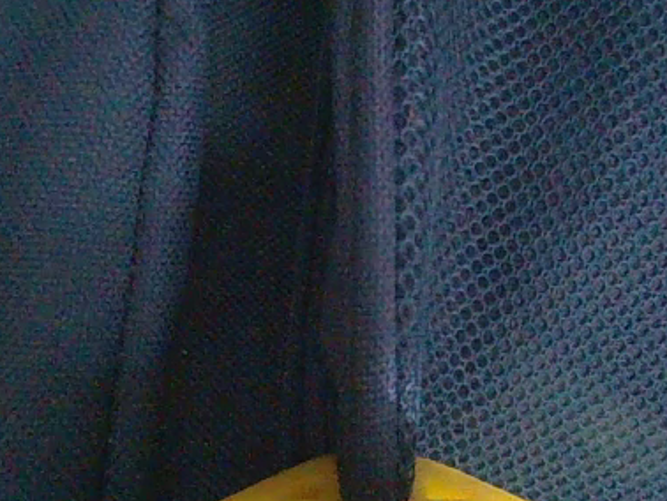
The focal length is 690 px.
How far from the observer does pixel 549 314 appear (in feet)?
0.32

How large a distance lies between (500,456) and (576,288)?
0.085 feet

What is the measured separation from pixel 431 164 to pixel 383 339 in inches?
0.90

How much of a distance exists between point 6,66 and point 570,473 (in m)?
0.11

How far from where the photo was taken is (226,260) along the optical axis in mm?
116

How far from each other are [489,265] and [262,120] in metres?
0.05

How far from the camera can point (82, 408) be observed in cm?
11.1

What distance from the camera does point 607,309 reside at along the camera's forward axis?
98mm

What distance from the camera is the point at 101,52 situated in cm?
11.3

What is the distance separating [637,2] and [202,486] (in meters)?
0.10

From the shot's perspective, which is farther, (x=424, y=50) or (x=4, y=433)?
(x=4, y=433)

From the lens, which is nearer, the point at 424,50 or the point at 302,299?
the point at 424,50

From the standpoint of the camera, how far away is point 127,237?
11.3 cm

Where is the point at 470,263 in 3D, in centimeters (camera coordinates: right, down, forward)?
(1.9, 0.2, 9.5)

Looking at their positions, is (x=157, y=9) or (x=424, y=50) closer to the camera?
(x=424, y=50)

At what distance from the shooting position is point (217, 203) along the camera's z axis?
0.382 feet

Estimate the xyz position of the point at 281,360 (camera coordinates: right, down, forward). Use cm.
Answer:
(-0.8, 1.8, 11.2)

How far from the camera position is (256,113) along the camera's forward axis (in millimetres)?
115

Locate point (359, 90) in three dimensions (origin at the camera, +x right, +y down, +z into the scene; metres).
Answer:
(0.003, -0.019, 0.081)

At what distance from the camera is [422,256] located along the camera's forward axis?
8.4 centimetres

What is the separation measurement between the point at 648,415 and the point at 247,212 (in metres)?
0.07
